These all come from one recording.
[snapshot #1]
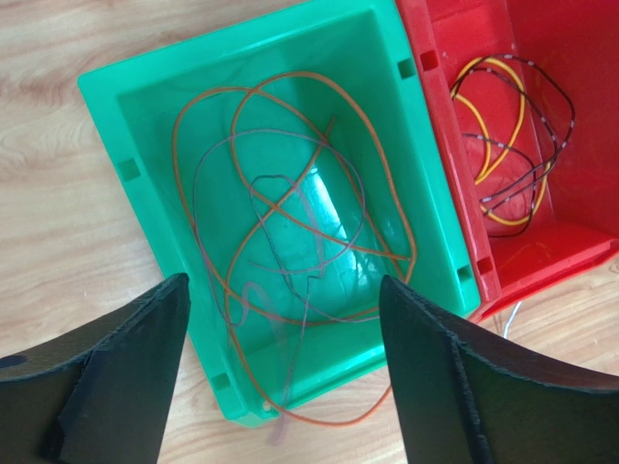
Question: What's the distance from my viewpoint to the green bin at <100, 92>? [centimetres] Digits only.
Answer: 13.9

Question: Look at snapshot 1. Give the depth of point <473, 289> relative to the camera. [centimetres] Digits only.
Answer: 18.7

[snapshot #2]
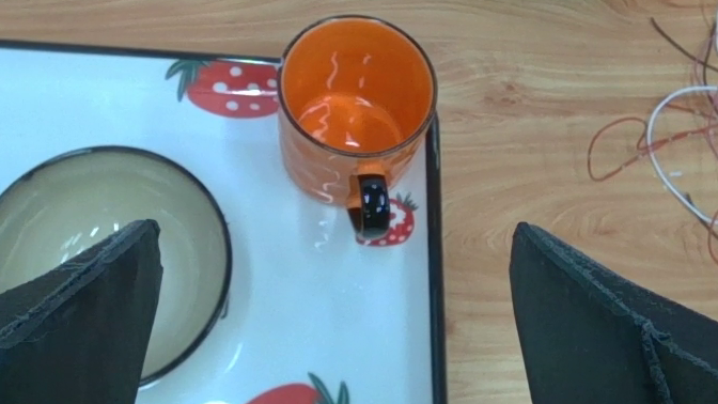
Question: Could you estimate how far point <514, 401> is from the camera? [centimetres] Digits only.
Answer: 41.2

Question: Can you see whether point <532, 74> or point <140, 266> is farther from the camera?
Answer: point <532, 74>

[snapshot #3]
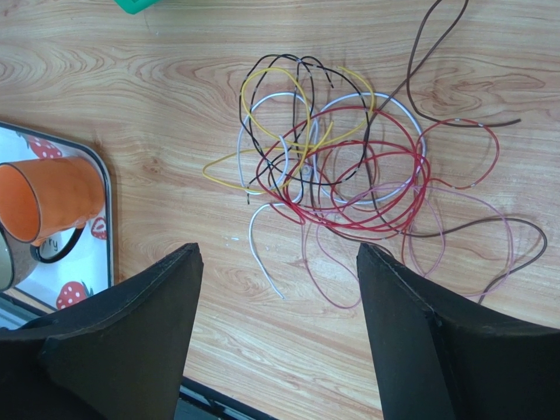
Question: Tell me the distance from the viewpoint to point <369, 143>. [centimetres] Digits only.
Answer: 30.8

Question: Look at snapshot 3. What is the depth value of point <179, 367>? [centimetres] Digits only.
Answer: 11.6

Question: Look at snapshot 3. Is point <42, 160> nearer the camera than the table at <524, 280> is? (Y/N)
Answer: N

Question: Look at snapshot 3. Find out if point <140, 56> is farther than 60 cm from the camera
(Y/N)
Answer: N

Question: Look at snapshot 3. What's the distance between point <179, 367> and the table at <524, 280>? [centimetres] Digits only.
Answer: 27.3

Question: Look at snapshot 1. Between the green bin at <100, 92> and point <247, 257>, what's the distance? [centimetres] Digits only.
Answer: 12.2

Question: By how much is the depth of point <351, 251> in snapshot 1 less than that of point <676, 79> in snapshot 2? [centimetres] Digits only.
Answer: 25.5

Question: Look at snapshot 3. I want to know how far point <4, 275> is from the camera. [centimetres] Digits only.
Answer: 50.0

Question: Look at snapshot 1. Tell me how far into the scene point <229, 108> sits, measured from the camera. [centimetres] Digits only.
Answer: 21.9

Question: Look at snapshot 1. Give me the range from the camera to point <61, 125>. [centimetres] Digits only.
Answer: 20.7

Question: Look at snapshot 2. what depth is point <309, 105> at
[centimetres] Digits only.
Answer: 45.4

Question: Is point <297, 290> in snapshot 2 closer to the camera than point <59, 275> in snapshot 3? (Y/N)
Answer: Y

